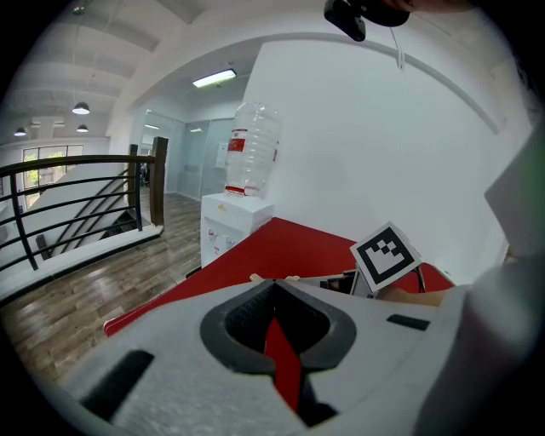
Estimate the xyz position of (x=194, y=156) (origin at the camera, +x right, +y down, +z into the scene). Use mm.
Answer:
(-2325, -1809, 3253)

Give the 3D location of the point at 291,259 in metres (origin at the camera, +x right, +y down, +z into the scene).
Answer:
(0.059, 0.134, 0.397)

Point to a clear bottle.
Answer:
(251, 150)

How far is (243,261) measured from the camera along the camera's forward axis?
33.6 centimetres

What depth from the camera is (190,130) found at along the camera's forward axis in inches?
123.78

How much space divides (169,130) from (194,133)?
0.850 meters

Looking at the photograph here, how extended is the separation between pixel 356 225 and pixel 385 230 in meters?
0.617

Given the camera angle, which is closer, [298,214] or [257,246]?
[257,246]

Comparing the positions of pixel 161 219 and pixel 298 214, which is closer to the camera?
pixel 298 214

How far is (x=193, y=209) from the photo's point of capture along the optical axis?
9.104 ft

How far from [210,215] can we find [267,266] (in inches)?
15.73

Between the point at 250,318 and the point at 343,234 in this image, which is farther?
the point at 343,234

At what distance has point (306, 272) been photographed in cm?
34.8

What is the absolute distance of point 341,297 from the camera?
0.241 feet

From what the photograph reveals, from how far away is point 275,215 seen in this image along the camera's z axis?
2.579ft

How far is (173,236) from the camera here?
156.2cm

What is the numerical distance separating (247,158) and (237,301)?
0.550m

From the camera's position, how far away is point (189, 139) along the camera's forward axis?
3209mm
